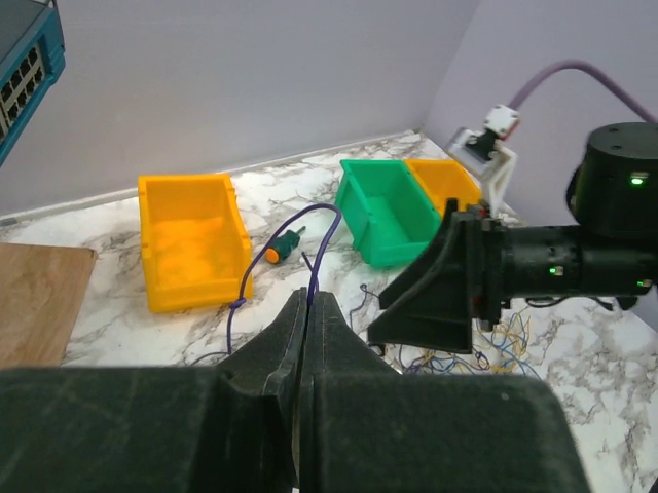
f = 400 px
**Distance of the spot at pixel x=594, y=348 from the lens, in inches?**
24.6 in.

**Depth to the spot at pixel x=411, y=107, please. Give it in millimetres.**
895 mm.

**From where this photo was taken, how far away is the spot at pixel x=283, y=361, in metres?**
0.083 m.

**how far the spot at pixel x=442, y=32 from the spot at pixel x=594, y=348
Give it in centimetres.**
62.8 cm.

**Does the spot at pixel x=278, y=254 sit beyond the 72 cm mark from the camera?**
No.

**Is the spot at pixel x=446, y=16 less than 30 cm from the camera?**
No.

